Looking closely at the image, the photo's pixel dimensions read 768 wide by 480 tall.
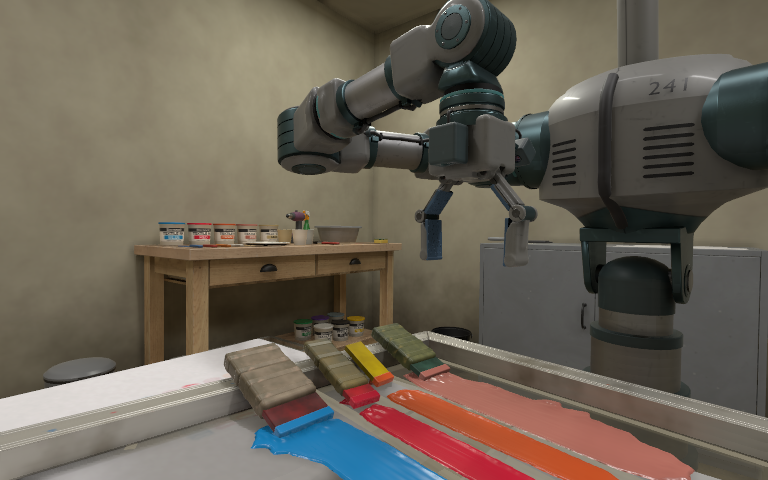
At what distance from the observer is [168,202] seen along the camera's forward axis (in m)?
2.19

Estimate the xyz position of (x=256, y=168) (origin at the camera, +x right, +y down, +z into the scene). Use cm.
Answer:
(-84.0, -47.1, 260.9)

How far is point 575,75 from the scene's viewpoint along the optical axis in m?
2.47

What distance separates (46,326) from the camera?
1790mm

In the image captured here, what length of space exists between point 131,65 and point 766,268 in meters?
2.99

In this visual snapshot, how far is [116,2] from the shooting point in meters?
1.98

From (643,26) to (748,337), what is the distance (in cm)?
161.5

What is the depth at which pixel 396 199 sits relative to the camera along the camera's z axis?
3.36 meters

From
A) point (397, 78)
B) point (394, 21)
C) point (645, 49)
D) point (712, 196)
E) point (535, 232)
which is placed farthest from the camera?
point (394, 21)

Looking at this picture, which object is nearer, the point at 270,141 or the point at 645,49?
the point at 645,49

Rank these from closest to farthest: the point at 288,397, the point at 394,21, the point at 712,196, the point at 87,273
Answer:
the point at 288,397 → the point at 712,196 → the point at 87,273 → the point at 394,21

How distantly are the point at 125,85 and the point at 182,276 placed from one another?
1.04m

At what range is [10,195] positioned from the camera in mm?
1689

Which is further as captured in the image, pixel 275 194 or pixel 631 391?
pixel 275 194

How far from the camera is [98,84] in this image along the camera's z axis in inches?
75.78

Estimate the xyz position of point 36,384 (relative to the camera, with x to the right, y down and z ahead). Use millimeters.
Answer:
(-1551, 645, 1767)

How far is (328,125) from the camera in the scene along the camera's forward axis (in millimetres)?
505

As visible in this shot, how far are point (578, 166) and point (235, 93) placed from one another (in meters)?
2.42

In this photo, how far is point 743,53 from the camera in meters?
1.98

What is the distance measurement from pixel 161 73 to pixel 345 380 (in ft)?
7.67

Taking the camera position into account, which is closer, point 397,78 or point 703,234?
point 397,78

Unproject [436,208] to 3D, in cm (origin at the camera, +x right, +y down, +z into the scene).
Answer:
(5.7, -3.4, 42.8)

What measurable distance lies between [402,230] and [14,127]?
2.41 meters
